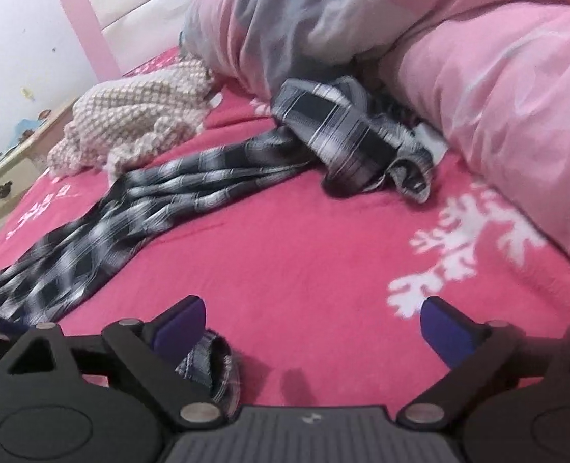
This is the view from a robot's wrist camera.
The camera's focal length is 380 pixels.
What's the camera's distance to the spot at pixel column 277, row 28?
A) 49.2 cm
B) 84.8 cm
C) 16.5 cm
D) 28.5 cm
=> D)
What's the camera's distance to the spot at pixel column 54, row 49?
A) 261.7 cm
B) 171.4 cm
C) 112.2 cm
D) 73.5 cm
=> C)
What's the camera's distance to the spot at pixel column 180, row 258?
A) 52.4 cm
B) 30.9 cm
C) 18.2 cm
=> B)
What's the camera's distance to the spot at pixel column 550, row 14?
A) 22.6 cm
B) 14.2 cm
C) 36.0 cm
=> B)
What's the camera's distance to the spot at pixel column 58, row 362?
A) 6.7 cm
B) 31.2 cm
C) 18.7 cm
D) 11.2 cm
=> A)
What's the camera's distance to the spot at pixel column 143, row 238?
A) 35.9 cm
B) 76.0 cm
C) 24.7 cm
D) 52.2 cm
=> A)
